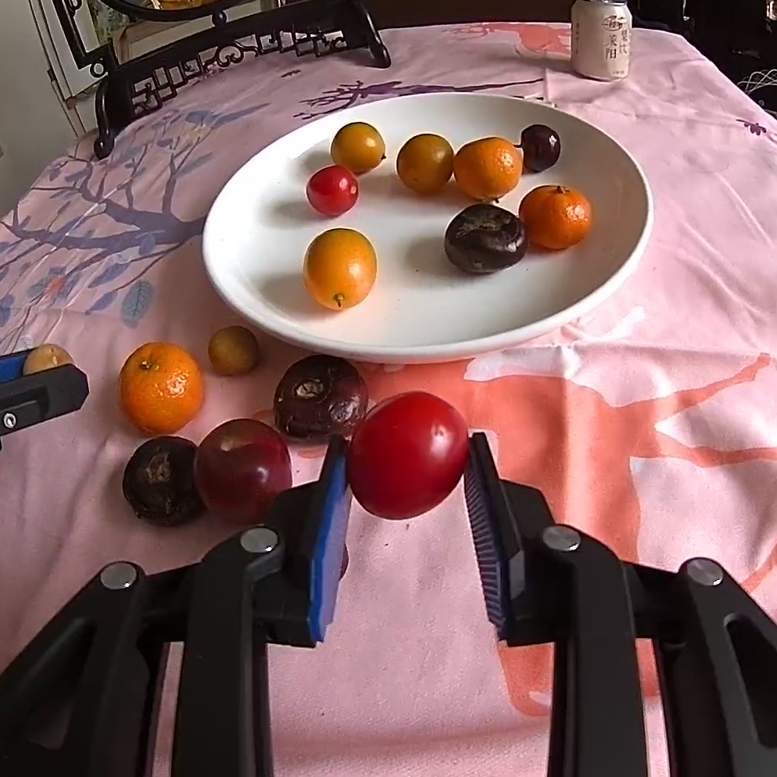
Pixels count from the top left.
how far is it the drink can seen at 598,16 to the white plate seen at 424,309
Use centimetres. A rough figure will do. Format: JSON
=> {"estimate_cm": 38}
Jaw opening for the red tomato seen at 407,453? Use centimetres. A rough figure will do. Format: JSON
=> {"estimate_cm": 3}
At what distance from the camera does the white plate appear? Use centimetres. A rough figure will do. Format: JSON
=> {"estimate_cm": 23}
